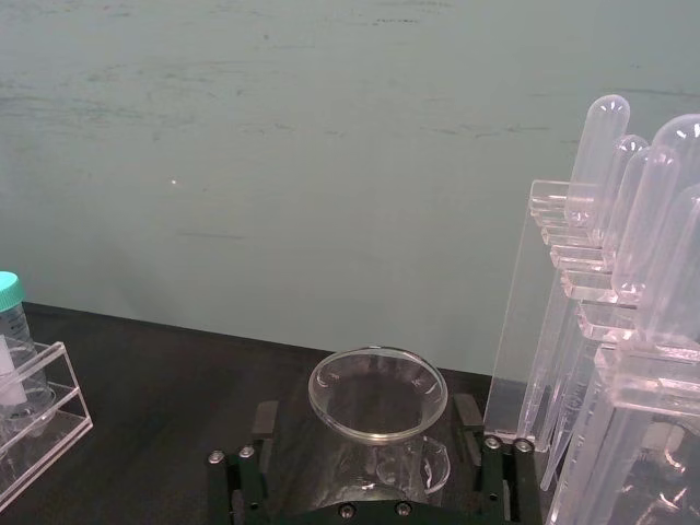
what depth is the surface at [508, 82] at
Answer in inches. 19.5 inches.
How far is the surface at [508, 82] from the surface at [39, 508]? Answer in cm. 56.6 centimeters or so.
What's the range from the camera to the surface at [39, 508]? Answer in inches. I'd say 10.1 inches.
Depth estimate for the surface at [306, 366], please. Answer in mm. That's 374 millimeters.
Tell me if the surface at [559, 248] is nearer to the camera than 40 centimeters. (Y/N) Y
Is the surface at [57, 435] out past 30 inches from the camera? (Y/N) N
